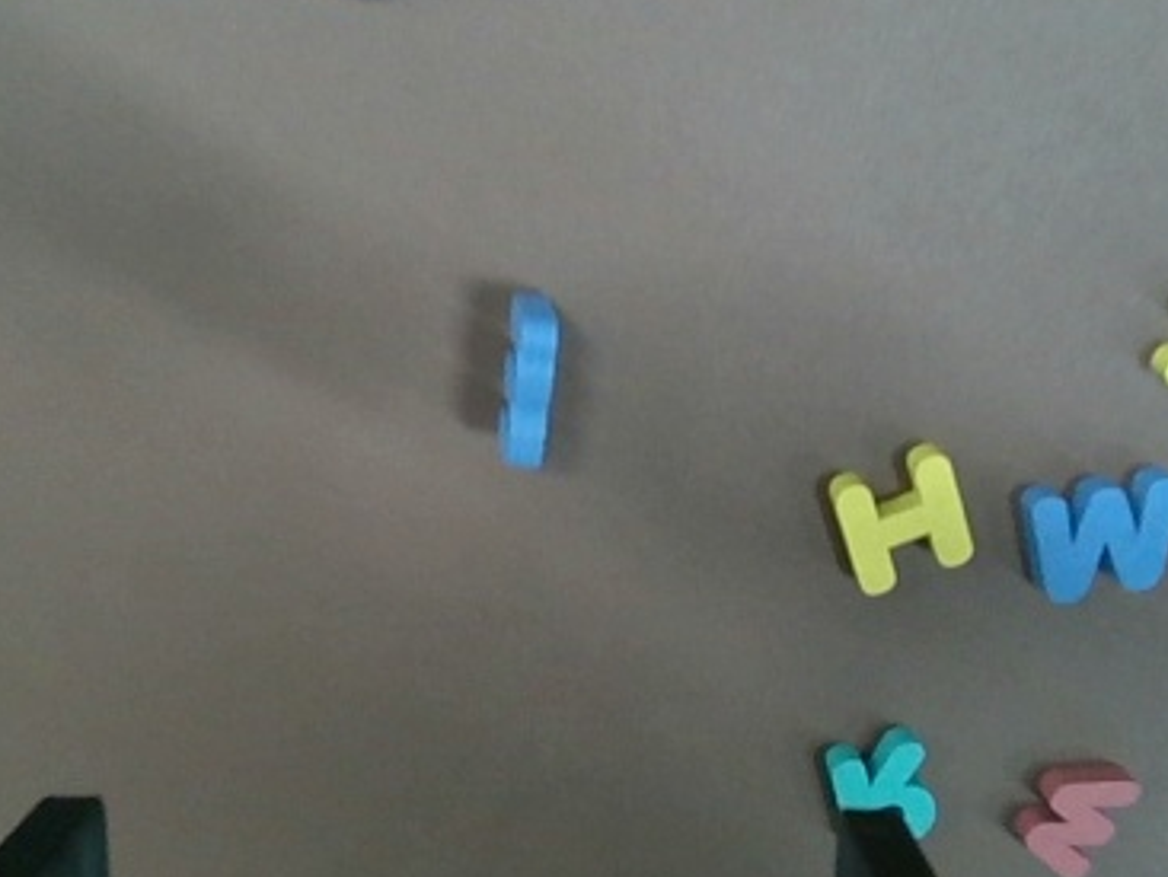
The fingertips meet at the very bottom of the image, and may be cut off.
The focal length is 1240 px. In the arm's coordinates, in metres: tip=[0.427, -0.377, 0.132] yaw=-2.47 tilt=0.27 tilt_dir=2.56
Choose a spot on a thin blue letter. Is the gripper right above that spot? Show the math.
Thin blue letter: pixel (528, 377)
Where the gripper would land: (458, 465)
Error right in the image ~ 0.015 m
Error up in the image ~ 0.029 m
Image right, in the arm's axes = (cos(yaw), sin(yaw)) = (cos(-2.47), sin(-2.47)) = (-0.783, -0.622)
Image up, in the arm's axes = (-sin(yaw), cos(yaw)) = (0.622, -0.783)
Move = error right * image right + error up * image up = 0.015 * (-0.783, -0.622) + 0.029 * (0.622, -0.783) = (0.006, -0.032) m
Goal = tip + move = (0.427, -0.377) + (0.006, -0.032) = (0.433, -0.409) m
Length of the move = sqrt(0.006**2 + (-0.032)**2) = 0.033 m
Lined up (within 0.02 m)? 0.033 >= 0.02, so no
